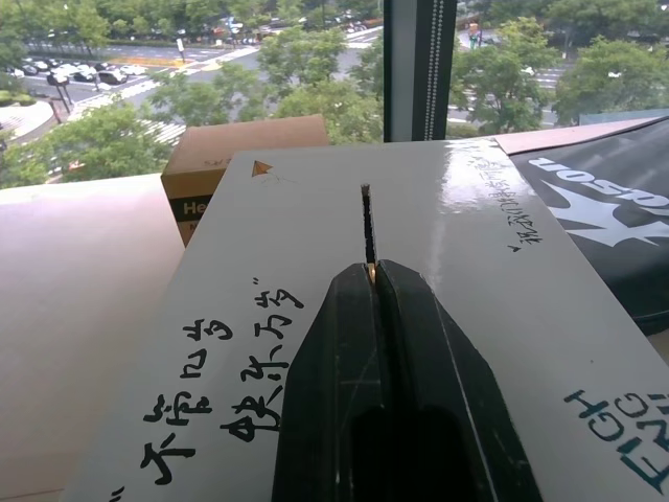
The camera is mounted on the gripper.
As seen in the photo, which lies farther from the camera: the spot at pixel (237, 284) or the spot at pixel (264, 389)?
the spot at pixel (237, 284)
Say the depth of the spot at pixel (205, 416). Answer in inches. No need to be exact.
3 in from the camera.
For this photo, is the spot at pixel (148, 452) or the spot at pixel (320, 203) closer to the camera?
The spot at pixel (148, 452).
checking depth order, the spot at pixel (617, 218) or the spot at pixel (153, 363) nearer the camera?
the spot at pixel (153, 363)
Can you estimate how far the spot at pixel (320, 203) is from the spot at pixel (148, 452), in inches? No need to be exact.
I'd say 4 in.
how far is it the spot at pixel (617, 218) to the spot at pixel (237, 284)
Answer in inches. No need to be exact.
Approximately 11 in.
